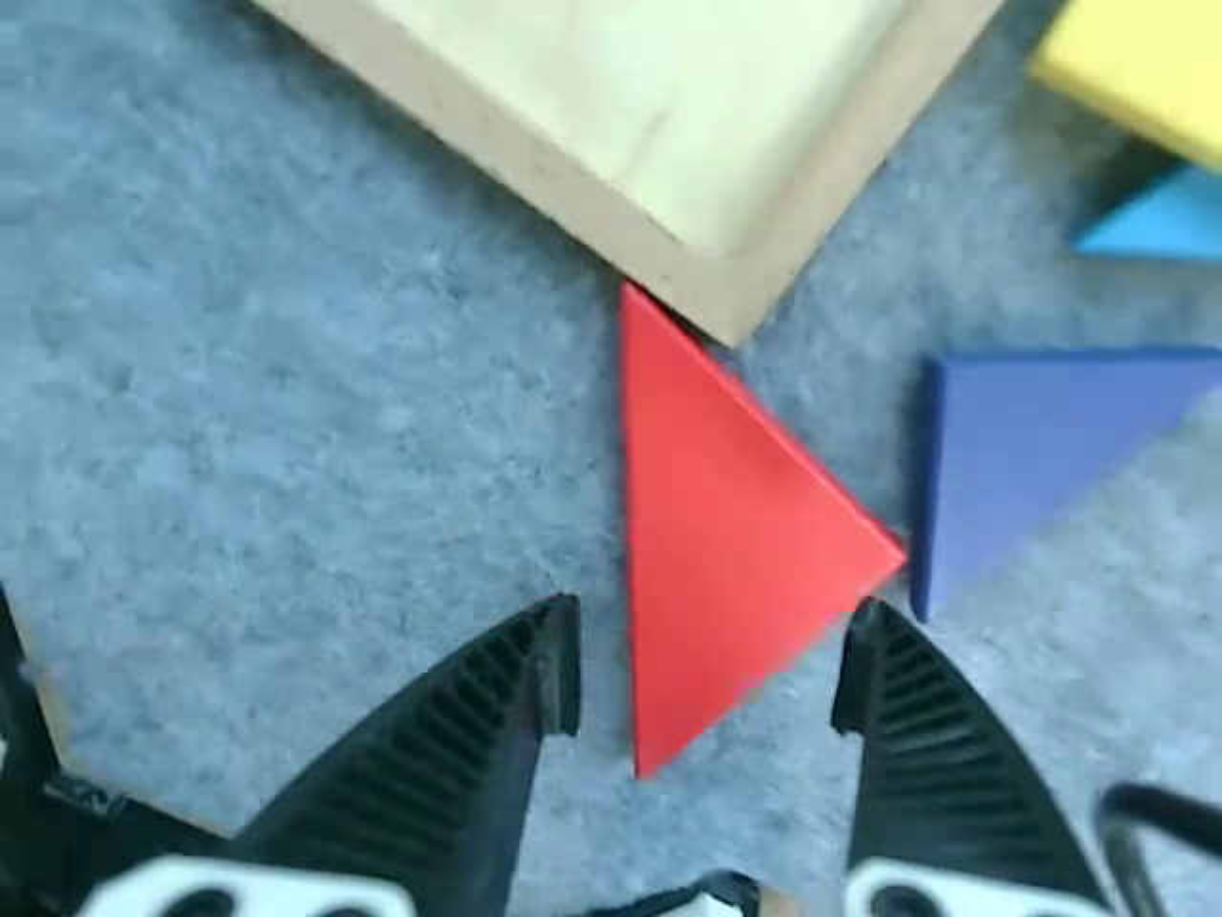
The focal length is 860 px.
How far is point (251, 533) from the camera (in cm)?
16.8
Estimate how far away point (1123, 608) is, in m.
0.164
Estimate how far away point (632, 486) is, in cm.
15.3
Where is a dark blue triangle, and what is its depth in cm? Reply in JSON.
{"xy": [1032, 449], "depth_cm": 14.9}
